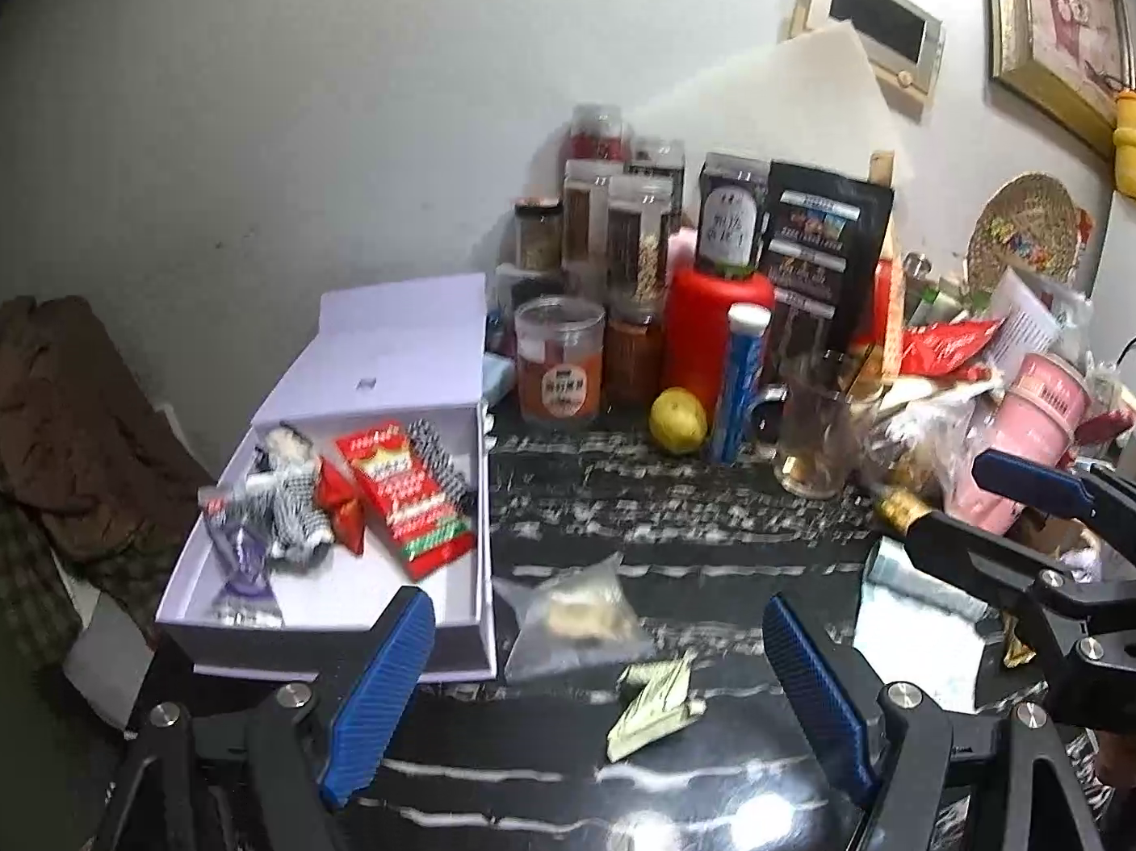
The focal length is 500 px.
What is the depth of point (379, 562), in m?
0.34
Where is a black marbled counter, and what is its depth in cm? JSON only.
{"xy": [676, 525], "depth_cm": 38.9}
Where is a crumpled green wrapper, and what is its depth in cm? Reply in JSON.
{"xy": [655, 704], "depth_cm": 23.8}
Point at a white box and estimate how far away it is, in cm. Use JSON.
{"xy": [323, 648], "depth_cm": 23.8}
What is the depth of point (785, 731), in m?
0.25
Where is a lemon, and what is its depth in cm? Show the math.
Pixel: (678, 420)
Edges: (678, 387), (678, 456)
Size in the image = 456 - 387 = 69 px
Physical size ≈ 6.3 cm
Depth = focal length · physical size / size in the image = 500 · 6.3 / 69 = 45.7 cm
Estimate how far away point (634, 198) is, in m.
0.40
